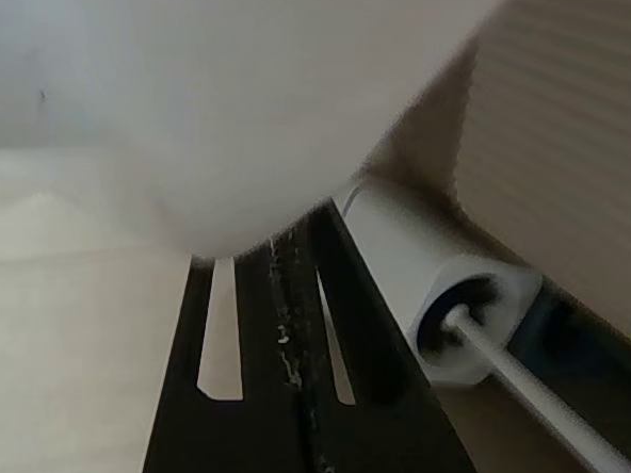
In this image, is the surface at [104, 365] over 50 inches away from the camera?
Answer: no
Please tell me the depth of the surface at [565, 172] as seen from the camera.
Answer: Estimated at 39.9 centimetres.
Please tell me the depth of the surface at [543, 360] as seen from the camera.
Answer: I'd estimate 55.7 centimetres.
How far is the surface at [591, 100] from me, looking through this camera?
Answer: Roughly 37.4 centimetres.
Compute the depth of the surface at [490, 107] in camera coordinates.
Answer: Maybe 44.1 centimetres.
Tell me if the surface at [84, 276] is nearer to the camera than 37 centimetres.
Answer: no
